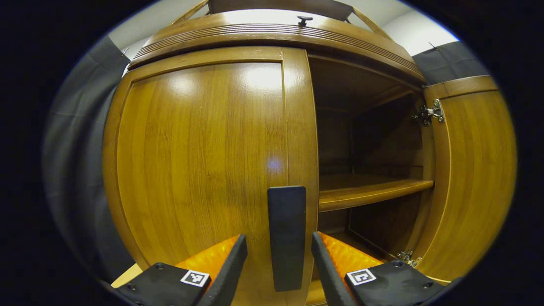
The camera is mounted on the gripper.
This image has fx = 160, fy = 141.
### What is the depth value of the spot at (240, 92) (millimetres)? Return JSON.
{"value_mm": 153}

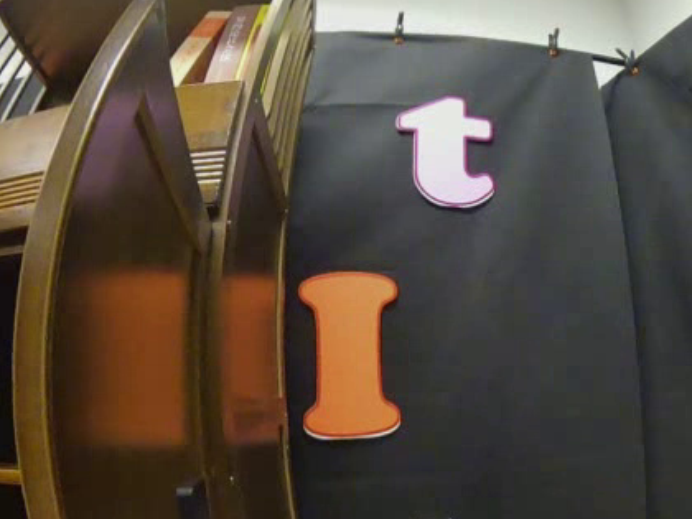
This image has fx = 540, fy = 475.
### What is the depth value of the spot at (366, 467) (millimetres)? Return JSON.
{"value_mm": 860}

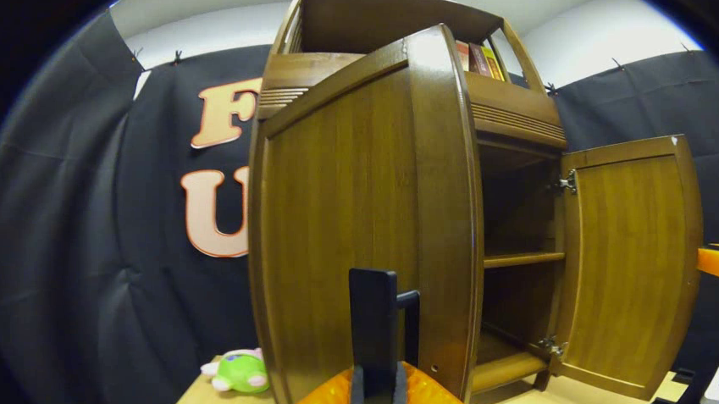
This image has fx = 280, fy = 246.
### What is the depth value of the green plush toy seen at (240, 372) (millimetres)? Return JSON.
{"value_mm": 441}

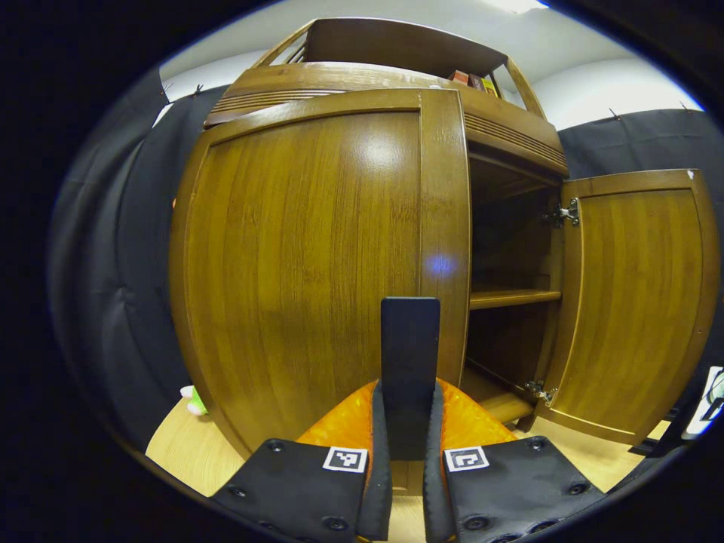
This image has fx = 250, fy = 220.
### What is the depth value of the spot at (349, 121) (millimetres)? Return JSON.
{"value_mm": 153}

